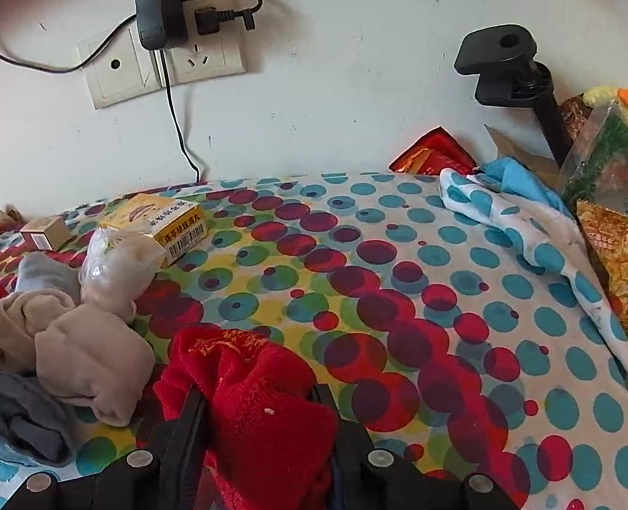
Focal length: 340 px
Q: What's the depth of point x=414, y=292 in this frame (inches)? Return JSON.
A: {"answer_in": 8.0}
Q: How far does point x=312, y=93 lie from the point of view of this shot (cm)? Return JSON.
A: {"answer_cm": 30.9}
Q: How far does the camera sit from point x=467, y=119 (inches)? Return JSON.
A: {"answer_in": 12.5}
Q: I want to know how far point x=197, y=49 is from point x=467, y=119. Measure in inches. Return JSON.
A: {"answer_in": 10.7}
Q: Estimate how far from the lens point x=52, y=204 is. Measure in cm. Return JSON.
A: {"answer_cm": 36.3}
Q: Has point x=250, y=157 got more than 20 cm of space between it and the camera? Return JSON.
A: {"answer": true}
